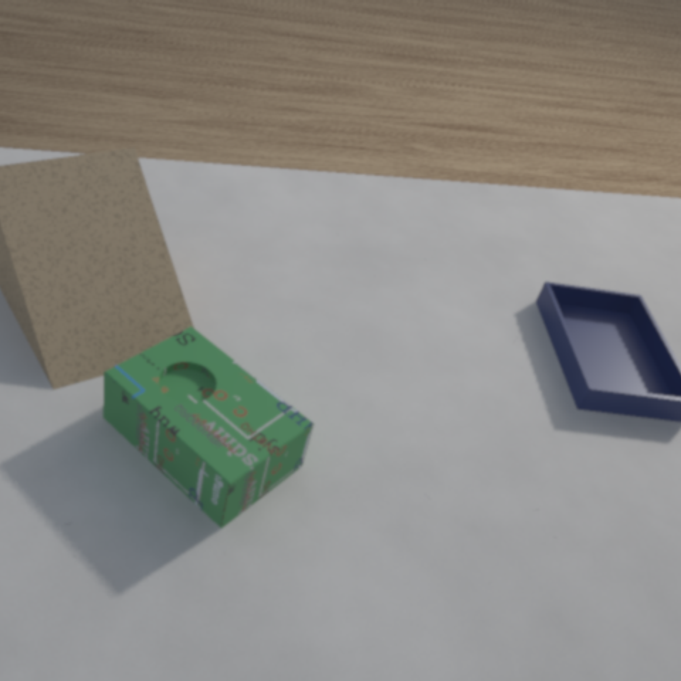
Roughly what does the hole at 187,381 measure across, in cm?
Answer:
2.1
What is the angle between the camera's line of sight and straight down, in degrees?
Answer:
50
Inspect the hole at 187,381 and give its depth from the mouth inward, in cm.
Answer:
0.4
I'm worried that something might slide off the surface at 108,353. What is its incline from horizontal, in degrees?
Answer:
37
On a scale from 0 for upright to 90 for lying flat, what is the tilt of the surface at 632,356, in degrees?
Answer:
90
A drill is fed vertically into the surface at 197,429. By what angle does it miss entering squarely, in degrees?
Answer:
0
